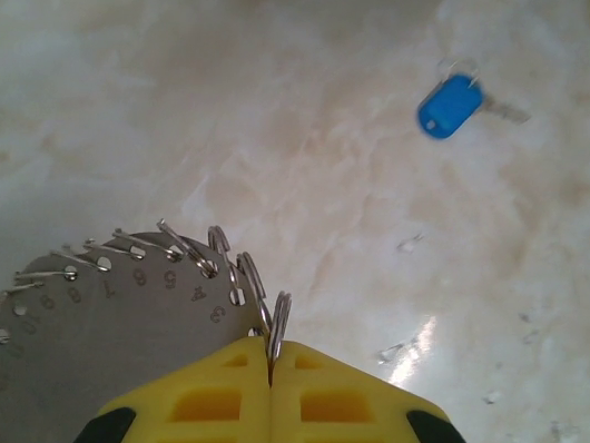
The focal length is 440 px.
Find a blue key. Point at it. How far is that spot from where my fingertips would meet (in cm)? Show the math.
Where the fingertips would meet: pixel (271, 363), depth ≈ 9.4 cm
Blue key: pixel (456, 99), depth ≈ 24.1 cm
Forward = object depth - fingertip depth = 24.1 - 9.4 = 14.7 cm
Right of the fingertips ≈ 10.4 cm
Down from the fingertips ≈ -9.2 cm
Distance = sqrt(forward^2 + right^2 + down^2) = sqrt(14.7^2 + 10.4^2 + (-9.2)^2) = 20.2 cm
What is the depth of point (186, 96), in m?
0.204
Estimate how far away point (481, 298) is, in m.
0.215
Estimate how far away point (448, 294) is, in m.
0.210
